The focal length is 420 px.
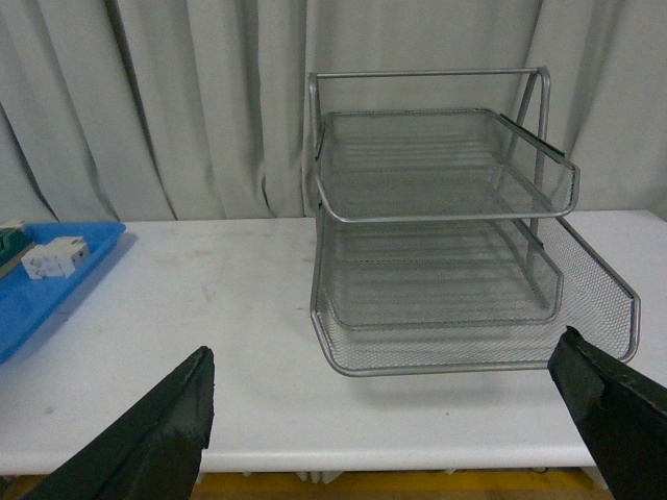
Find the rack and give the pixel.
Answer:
[448,239]

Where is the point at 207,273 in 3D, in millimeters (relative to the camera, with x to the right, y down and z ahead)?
(-188, 27, 619)

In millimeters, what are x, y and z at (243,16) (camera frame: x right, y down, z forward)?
(-127, -335, 576)

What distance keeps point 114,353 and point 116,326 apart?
0.173ft

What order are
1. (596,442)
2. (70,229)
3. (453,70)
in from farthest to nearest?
(70,229), (453,70), (596,442)

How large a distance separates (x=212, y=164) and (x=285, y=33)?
0.237 metres

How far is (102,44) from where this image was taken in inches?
22.76

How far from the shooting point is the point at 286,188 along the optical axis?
0.707 meters

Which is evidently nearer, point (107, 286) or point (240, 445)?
point (240, 445)

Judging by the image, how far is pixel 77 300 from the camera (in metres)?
0.574

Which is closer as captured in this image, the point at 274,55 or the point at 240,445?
the point at 240,445

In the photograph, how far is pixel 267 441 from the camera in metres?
0.378

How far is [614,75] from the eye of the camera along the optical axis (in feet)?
2.030

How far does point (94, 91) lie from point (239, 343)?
44.0 cm

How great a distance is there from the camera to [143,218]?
2.441 ft

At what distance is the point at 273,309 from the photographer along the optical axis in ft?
1.786

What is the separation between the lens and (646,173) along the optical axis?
710mm

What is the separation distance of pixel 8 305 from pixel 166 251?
218mm
